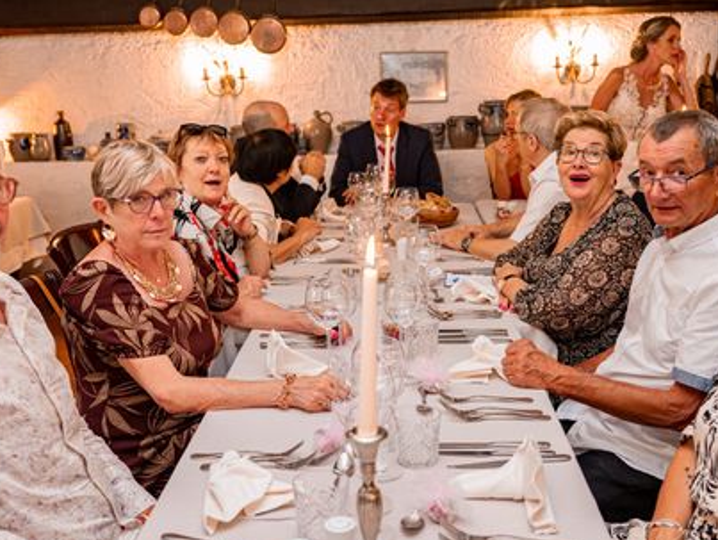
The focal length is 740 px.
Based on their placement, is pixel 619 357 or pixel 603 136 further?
pixel 603 136

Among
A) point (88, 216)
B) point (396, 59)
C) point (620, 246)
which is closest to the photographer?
point (620, 246)

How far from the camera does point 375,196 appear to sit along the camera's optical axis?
145 inches

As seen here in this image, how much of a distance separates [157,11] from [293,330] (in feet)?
20.8

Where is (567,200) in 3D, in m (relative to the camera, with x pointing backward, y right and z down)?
(-3.20, 0.90, -0.30)

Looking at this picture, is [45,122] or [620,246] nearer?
[620,246]

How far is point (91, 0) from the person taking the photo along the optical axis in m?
7.86

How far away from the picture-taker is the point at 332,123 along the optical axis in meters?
8.32

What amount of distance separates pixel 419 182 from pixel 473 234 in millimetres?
1409

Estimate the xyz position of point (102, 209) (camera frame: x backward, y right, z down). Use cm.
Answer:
(-207, -71, -17)

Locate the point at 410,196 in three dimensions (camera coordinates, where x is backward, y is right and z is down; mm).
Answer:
(-3602, 252, -354)

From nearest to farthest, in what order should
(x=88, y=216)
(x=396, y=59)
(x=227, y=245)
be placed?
(x=227, y=245)
(x=88, y=216)
(x=396, y=59)

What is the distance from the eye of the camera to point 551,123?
11.5 feet

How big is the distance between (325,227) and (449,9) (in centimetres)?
420

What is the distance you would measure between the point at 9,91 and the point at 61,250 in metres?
6.91

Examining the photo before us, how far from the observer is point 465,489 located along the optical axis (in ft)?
4.49

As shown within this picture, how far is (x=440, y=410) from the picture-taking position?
174cm

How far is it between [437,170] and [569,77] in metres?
3.67

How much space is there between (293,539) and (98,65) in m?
8.32

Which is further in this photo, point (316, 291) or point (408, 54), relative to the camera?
point (408, 54)

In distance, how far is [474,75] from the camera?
329 inches

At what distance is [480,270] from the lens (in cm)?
338

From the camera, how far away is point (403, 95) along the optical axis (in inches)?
191
